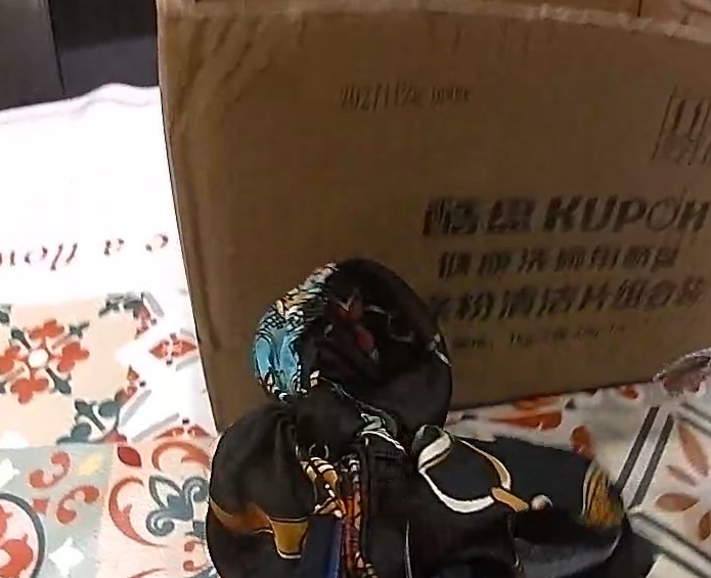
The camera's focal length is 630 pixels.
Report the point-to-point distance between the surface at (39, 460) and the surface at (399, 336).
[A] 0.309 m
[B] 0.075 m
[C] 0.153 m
C

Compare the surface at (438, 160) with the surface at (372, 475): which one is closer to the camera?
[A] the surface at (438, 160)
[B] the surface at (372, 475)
B

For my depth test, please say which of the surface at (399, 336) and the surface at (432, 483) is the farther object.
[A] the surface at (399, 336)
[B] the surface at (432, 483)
A

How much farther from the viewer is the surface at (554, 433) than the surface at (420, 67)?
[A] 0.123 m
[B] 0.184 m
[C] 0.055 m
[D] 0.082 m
D

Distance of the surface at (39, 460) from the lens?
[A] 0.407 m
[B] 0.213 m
B

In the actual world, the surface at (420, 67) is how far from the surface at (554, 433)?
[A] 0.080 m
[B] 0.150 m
B

